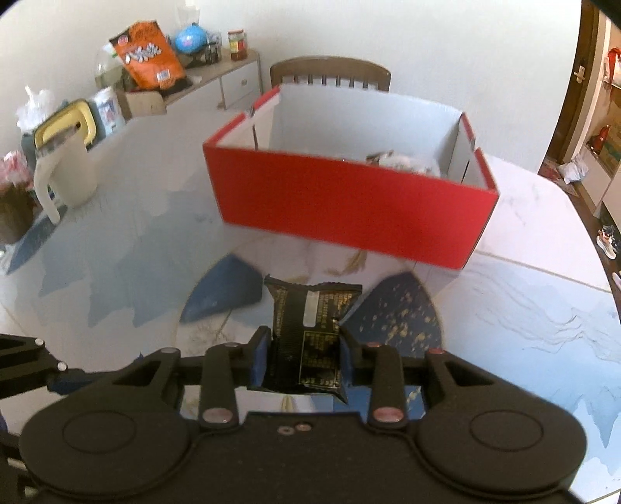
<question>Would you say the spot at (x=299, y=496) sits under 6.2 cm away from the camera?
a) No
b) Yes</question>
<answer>b</answer>
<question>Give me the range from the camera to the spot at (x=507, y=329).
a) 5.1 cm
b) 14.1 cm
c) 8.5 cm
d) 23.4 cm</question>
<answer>d</answer>
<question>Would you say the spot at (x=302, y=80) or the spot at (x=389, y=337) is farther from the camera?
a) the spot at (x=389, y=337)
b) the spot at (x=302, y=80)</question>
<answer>b</answer>
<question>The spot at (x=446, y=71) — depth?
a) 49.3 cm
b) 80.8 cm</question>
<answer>b</answer>
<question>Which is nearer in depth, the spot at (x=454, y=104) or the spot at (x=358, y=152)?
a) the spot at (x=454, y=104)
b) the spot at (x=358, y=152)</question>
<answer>b</answer>
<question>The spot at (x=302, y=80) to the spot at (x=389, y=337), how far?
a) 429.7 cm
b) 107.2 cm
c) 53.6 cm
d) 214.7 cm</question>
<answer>b</answer>
